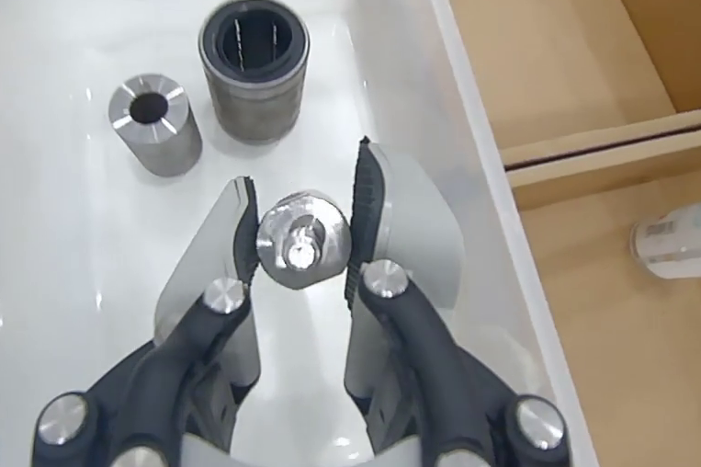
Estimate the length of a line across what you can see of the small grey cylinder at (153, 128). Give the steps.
True size ≈ 3.7 cm
Edge pixels: (129, 148), (189, 99)
Size in pixels = √((189 - 129)² + (148 - 99)²) = 77 px
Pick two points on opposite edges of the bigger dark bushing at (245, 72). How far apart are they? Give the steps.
True size ≈ 4.8 cm
Edge pixels: (207, 82), (308, 56)
Size in pixels = √((308 - 207)² + (82 - 56)²) = 104 px
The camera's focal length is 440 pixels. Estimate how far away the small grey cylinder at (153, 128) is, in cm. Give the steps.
Distance from the camera = focal length × true size / size in pixels = 440 × 3.7 / 77 = 21.1 cm
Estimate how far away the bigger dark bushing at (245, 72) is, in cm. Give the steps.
Distance from the camera = focal length × true size / size in pixels = 440 × 4.8 / 104 = 20.3 cm
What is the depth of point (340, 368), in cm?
23.5
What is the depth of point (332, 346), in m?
0.238
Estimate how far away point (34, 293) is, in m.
0.228
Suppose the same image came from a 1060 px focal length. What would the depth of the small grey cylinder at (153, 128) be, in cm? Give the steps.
Distance from the camera = focal length × true size / size in pixels = 1060 × 3.7 / 77 = 50.9 cm
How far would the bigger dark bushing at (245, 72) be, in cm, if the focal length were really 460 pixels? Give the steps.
Distance from the camera = focal length × true size / size in pixels = 460 × 4.8 / 104 = 21.2 cm
